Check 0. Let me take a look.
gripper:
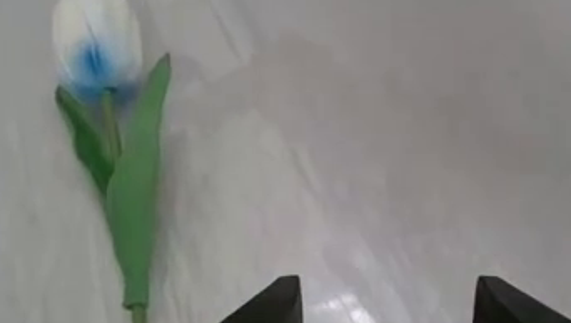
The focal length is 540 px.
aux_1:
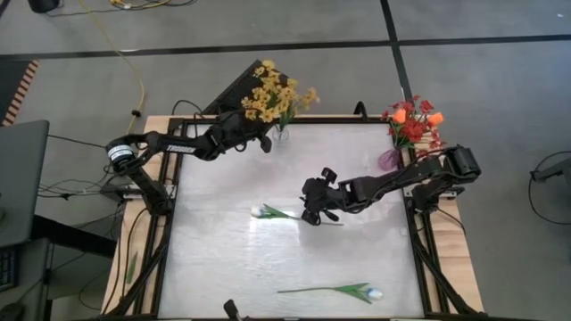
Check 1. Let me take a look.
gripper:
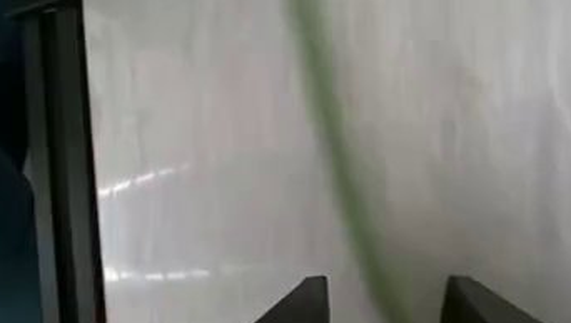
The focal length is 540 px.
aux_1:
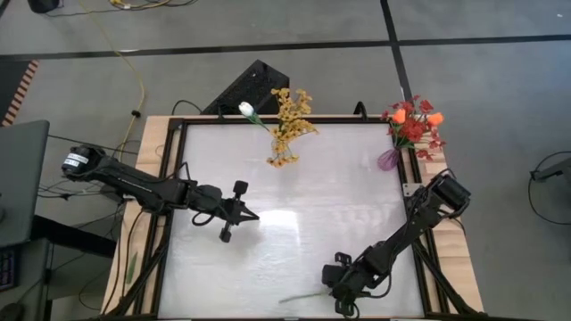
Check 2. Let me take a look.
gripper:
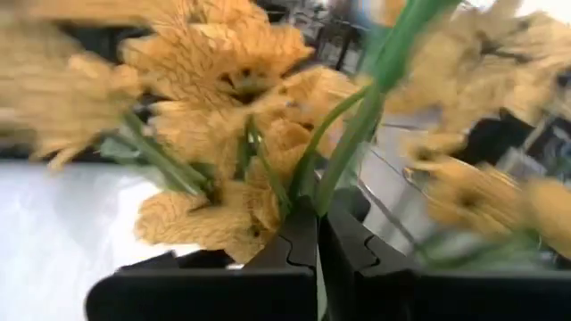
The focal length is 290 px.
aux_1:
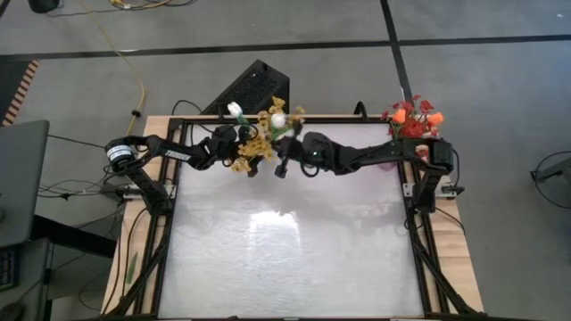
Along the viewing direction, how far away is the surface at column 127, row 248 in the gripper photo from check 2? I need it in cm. 30.0 cm
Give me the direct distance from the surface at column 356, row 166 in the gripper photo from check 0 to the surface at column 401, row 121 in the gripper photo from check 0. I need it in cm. 3.3 cm
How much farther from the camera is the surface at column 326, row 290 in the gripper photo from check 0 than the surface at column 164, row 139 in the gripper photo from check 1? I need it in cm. 7.7 cm
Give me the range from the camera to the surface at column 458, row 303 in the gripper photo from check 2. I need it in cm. 3.4 cm
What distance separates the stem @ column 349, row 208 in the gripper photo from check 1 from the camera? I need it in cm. 11.1 cm
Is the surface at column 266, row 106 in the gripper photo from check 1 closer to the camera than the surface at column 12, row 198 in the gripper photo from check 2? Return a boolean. true
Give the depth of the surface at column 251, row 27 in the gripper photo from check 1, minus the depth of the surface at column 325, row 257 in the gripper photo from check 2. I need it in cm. 4.1 cm
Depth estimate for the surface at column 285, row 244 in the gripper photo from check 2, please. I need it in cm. 6.7 cm
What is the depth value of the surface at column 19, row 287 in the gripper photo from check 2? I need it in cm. 24.6 cm
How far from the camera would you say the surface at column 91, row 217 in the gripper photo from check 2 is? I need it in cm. 32.0 cm
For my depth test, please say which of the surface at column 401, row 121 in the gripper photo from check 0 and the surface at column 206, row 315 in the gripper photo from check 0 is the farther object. the surface at column 401, row 121 in the gripper photo from check 0
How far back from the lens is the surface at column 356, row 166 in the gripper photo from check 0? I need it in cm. 23.7 cm
